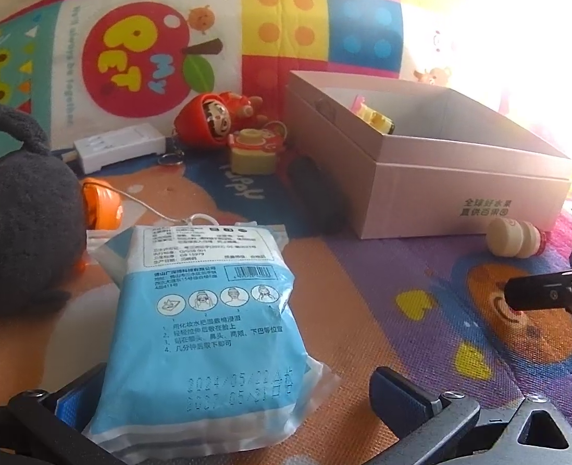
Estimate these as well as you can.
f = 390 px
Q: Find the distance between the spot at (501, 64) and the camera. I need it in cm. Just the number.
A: 48.6
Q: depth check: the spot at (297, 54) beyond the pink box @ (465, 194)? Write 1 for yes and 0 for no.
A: 1
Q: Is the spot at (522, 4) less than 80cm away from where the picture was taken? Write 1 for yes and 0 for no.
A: 1
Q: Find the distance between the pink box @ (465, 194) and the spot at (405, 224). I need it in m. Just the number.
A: 0.048
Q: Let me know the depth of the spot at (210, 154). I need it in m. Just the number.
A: 0.335
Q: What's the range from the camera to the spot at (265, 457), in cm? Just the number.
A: 12.1
